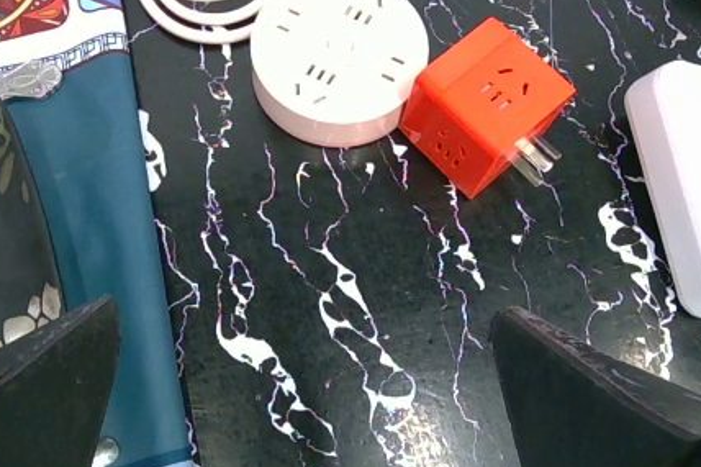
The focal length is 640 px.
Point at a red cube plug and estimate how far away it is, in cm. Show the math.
Pixel: (482, 104)
Opposite edges: (437, 59), (547, 169)
Apparent span = sqrt((547 - 437)**2 + (169 - 59)**2) = 156 px
Actual span ~ 8.2 cm
Depth = focal length * actual span / apparent span = 640 * 8.2 / 156 = 33.6 cm
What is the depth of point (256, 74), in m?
0.35
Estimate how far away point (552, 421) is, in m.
0.12
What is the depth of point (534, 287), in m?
0.34
